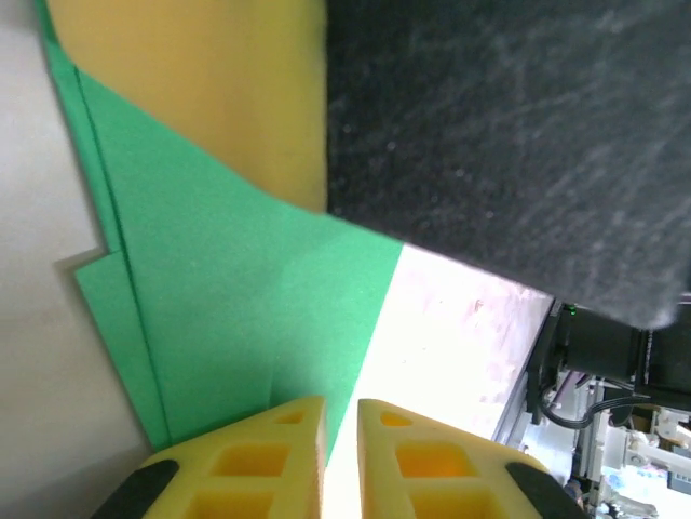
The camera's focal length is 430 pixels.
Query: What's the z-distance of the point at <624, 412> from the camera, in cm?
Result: About 124.6 cm.
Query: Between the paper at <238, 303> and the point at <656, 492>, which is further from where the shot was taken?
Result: The point at <656, 492>.
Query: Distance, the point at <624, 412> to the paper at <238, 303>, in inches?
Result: About 59.8 in.
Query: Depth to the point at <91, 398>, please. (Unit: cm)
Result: About 6.1 cm.
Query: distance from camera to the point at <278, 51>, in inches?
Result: About 1.1 in.
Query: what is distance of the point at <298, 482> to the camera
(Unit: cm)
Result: About 5.9 cm.
